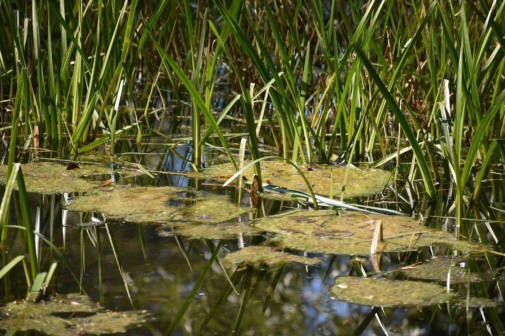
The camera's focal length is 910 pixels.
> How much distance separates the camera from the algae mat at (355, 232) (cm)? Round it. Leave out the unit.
241
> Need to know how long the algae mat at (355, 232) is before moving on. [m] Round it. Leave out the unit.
0.62
